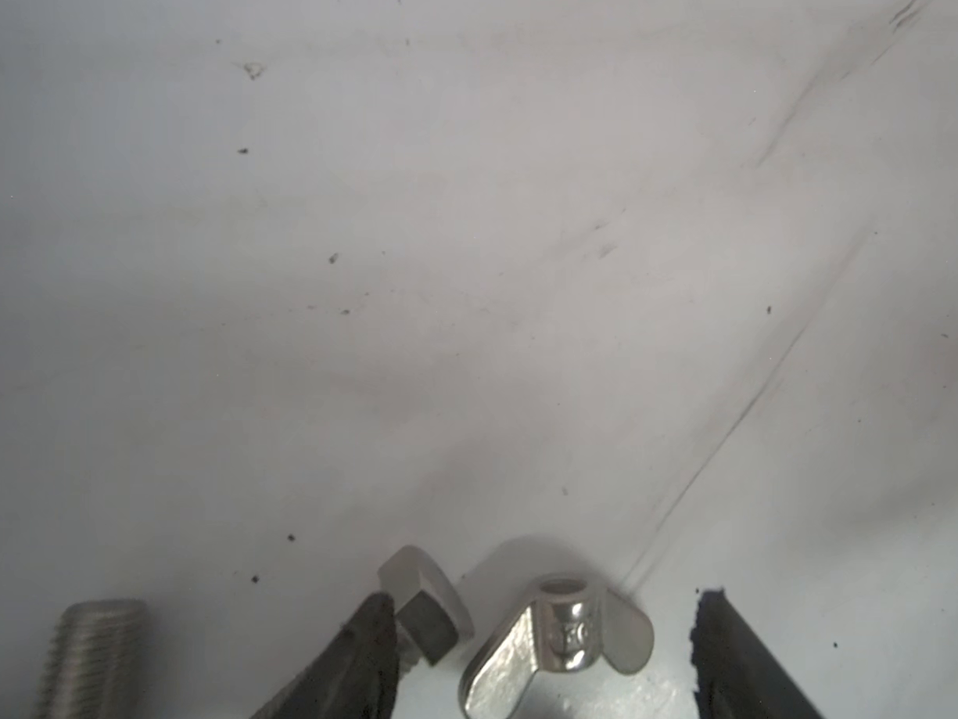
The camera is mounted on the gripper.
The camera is 14.6 centimetres above the work surface.
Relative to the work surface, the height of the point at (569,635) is 1.5 centimetres.
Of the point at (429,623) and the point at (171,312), the point at (429,623) is higher.
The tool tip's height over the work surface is 4.9 centimetres.
